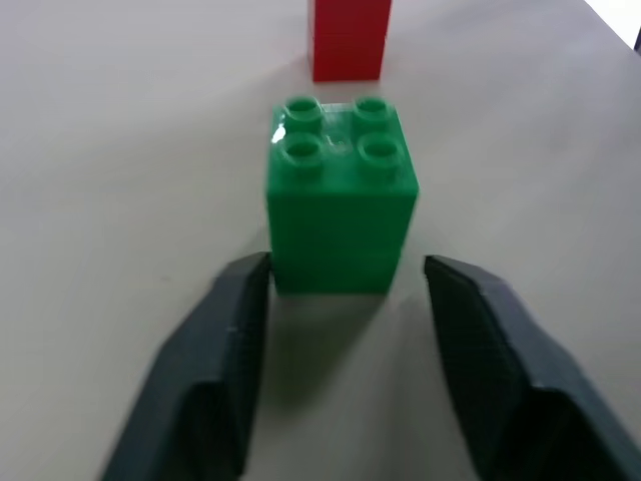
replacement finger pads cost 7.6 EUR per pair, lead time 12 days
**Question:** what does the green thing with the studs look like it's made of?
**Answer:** It looks like shiny moulded plastic.

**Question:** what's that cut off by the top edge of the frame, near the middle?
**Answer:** It's a red block, only partly in view.

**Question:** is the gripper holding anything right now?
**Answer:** No, the fingers are open and nothing is gripped.

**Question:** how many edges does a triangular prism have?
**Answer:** 9 edges

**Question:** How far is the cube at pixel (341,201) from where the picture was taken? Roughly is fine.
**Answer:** 8 centimeters

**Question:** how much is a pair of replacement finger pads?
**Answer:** 7.6 EUR

